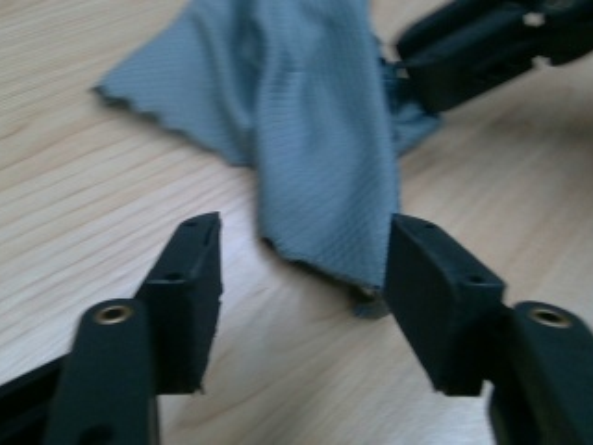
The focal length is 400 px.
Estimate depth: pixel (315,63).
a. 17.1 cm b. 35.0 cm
a
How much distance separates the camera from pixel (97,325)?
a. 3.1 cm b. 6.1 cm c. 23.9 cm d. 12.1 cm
b
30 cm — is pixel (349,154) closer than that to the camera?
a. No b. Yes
b
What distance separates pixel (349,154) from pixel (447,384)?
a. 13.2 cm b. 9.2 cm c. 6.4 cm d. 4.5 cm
b
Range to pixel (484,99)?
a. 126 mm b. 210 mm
b
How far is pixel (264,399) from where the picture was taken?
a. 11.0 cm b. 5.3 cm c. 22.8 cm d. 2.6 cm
a
